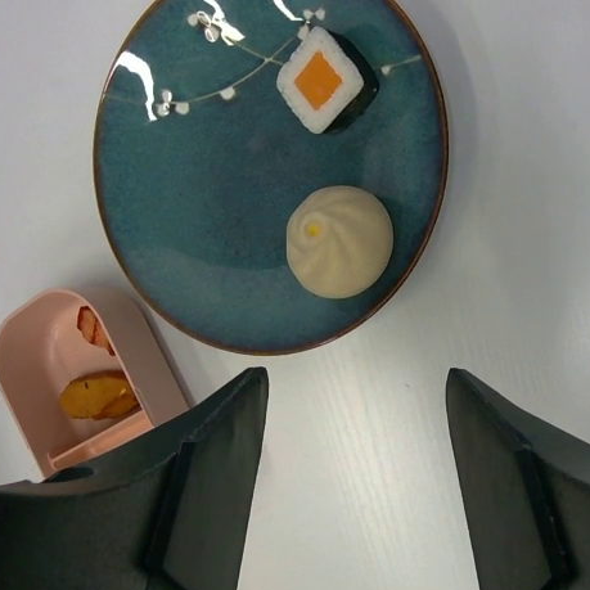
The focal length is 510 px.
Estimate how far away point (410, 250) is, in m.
0.255
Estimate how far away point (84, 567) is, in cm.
5.7
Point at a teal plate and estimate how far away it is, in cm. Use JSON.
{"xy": [206, 161], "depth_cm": 30.4}
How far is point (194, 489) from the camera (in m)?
0.086
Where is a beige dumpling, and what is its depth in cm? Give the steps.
Location: (339, 230)
Endpoints: (339, 187), (339, 298)
Size in pixels = 298 - 187 = 111 px
Physical size ≈ 5.6 cm
Depth = focal length * physical size / size in pixels = 510 * 5.6 / 111 = 25.7 cm
